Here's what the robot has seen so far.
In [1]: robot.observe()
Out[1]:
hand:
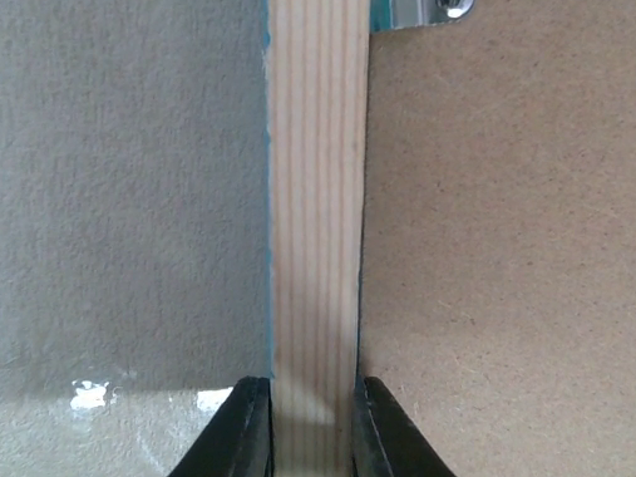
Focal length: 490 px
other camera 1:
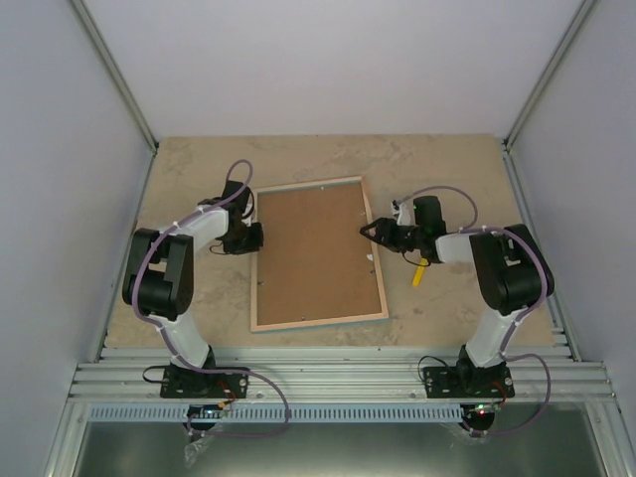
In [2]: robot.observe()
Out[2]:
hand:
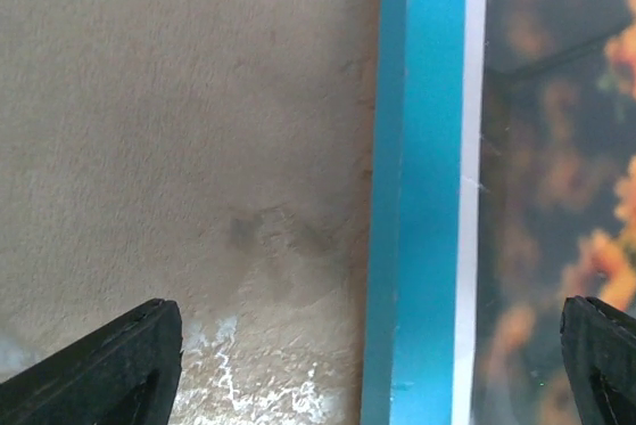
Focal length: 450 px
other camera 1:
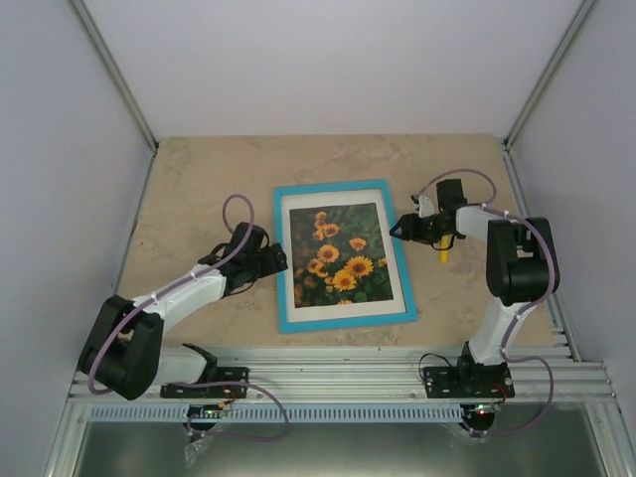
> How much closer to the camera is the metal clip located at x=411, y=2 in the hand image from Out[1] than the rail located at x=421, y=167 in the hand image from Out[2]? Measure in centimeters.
4.8
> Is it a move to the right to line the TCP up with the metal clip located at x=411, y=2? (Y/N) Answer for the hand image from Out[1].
Y
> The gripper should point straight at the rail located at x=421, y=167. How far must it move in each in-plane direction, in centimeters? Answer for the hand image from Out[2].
right: 1.4 / up: 1.7
